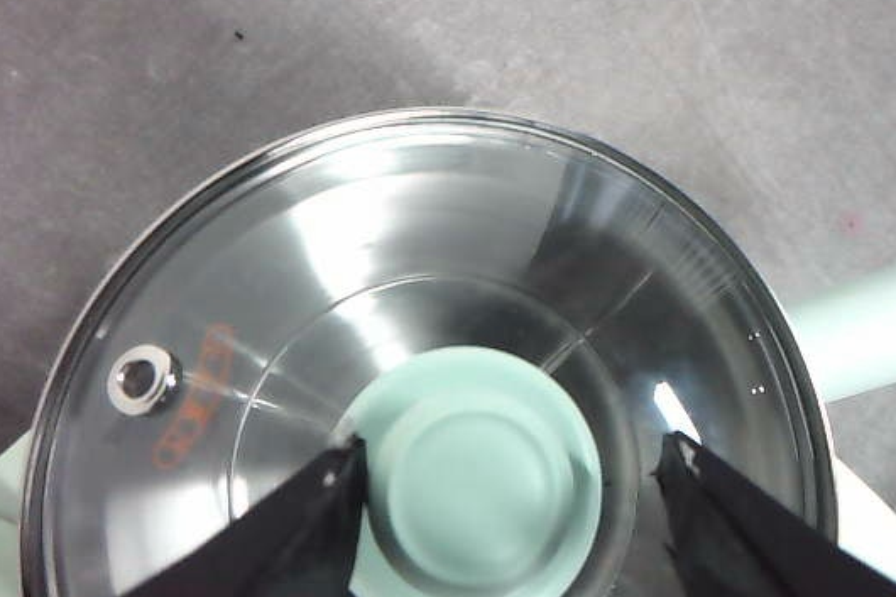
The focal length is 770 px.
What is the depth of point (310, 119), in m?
0.317
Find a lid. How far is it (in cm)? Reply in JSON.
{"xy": [264, 327], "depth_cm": 16.3}
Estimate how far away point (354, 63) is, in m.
0.325
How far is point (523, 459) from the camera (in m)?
0.114
